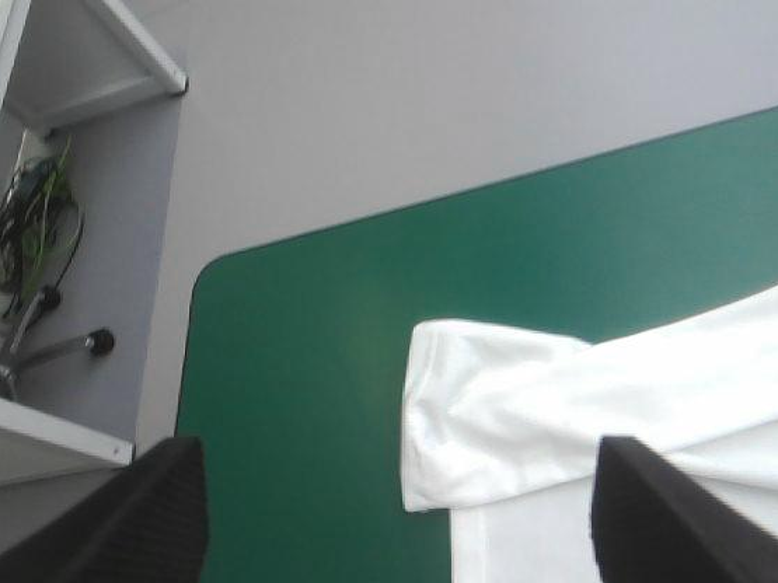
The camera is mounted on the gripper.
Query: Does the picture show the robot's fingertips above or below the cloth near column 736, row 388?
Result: below
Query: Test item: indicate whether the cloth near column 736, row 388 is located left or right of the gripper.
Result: right
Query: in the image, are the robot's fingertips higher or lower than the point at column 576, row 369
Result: lower
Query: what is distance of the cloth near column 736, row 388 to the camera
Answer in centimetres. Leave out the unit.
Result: 41.7
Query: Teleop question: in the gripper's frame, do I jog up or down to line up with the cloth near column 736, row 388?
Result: down
